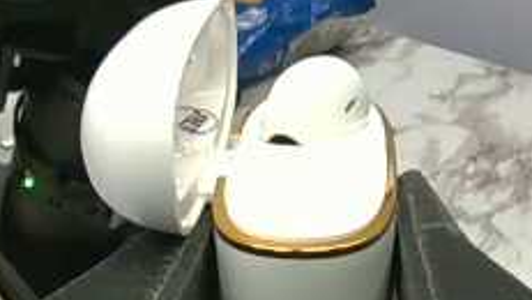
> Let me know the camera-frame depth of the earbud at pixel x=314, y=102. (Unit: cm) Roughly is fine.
13 cm
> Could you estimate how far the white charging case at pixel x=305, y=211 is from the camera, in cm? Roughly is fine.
11 cm
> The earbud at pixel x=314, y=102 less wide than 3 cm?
yes
